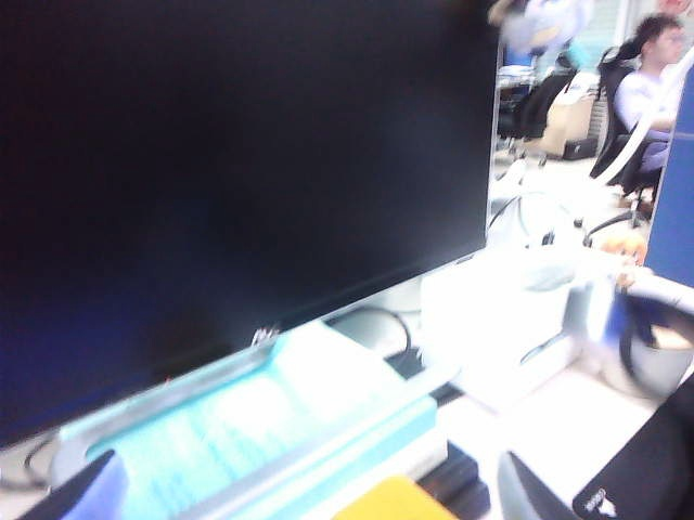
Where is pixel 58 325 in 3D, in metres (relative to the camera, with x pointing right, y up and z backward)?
(-0.158, -0.034, -0.262)

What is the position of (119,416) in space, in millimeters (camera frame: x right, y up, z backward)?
(-189, -125, -397)

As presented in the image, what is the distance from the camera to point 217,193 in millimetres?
300

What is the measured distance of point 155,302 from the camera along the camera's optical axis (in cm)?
29.4

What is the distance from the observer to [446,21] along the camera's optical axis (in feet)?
1.261

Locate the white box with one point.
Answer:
(510, 326)

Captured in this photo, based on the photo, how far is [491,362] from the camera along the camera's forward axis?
0.520 meters

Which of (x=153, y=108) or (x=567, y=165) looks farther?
(x=567, y=165)

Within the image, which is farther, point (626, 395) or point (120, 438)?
point (626, 395)

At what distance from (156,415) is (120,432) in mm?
28

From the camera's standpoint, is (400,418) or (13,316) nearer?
(13,316)

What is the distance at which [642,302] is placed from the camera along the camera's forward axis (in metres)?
0.222

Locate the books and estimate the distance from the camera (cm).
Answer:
(272, 434), 38.2 cm

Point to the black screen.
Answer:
(240, 163)

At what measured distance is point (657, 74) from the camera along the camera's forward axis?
2.431 metres

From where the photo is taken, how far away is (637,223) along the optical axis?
2.736 m

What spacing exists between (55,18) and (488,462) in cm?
47.4

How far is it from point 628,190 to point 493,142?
2.388 meters

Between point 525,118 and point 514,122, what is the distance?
0.091m

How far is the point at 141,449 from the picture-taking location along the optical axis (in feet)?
1.222
